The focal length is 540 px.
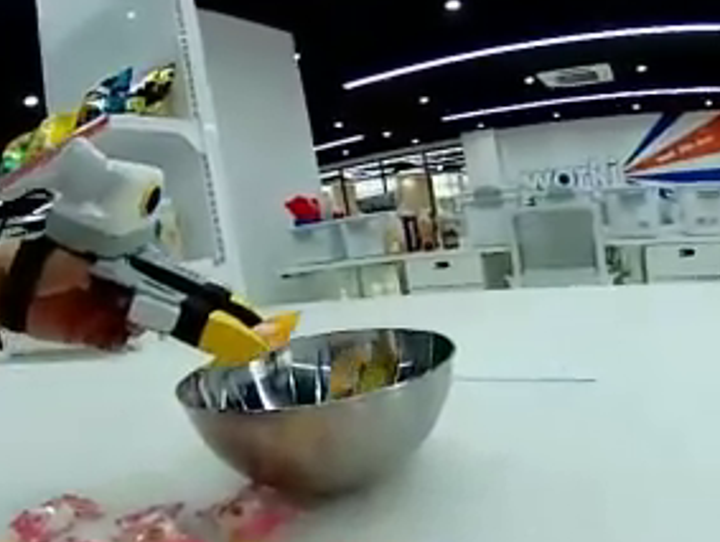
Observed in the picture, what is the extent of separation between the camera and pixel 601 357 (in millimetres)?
581

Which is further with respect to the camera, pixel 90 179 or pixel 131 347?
pixel 131 347

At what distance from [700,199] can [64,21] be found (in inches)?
101.67

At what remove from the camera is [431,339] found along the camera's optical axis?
408 mm

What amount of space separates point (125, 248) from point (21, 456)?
346 mm

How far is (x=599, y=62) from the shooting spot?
5.770 metres

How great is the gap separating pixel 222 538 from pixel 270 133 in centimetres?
346.0

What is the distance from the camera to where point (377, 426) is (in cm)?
29.7

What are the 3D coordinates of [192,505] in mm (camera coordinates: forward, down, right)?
(354, 171, -122)

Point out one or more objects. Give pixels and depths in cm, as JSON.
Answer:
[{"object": "bowl", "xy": [314, 428], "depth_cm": 28.7}]

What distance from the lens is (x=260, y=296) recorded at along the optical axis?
10.149ft

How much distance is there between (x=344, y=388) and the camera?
421 millimetres

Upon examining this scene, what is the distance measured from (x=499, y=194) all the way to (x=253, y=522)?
7.508 feet

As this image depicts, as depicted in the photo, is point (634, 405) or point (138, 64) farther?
point (138, 64)

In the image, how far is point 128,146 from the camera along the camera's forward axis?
124.7cm

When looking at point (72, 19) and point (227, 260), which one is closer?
point (227, 260)

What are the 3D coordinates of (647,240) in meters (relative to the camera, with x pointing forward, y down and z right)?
(2.134, -0.187, 1.267)

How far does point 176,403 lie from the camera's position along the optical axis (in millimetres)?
642
